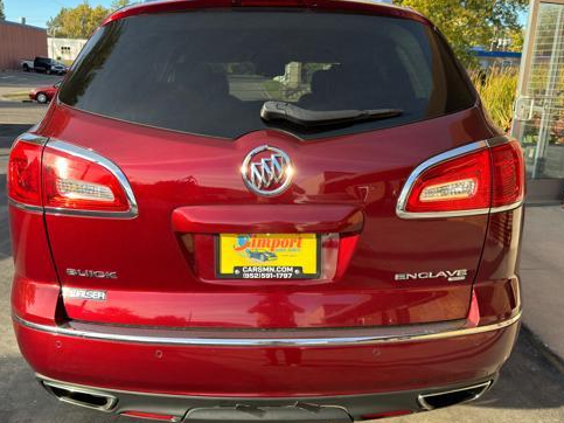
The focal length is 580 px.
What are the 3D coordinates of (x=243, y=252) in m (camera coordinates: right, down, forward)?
(-0.13, 0.14, 1.91)

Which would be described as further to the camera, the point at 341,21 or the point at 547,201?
the point at 547,201

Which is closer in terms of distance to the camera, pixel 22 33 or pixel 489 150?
pixel 489 150

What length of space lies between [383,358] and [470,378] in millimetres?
369

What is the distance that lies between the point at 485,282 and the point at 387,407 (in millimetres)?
560

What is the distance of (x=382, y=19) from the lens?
87.8 inches

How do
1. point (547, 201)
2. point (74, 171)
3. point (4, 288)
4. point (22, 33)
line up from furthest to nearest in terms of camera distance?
1. point (22, 33)
2. point (547, 201)
3. point (4, 288)
4. point (74, 171)

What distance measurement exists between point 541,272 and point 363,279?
10.6 feet

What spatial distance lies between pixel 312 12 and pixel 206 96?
557 millimetres

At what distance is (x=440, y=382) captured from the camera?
2.03 m

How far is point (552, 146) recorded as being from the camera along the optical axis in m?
7.76

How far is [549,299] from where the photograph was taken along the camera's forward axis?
409 centimetres

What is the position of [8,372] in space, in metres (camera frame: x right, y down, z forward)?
(-1.48, 0.87, 3.13)

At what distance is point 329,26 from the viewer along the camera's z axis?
2.19 meters

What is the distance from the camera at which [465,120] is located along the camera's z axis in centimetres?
205

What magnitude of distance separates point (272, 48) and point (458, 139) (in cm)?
75

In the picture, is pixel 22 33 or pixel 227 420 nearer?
pixel 227 420

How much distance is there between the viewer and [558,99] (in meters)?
7.68

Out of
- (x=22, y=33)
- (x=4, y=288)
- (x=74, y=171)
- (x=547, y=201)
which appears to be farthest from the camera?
(x=22, y=33)

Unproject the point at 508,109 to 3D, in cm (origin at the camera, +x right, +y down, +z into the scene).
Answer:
(407, -184, 1035)

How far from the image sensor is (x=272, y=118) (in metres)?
1.92

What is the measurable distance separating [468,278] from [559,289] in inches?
105

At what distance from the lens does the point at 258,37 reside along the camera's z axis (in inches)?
84.6
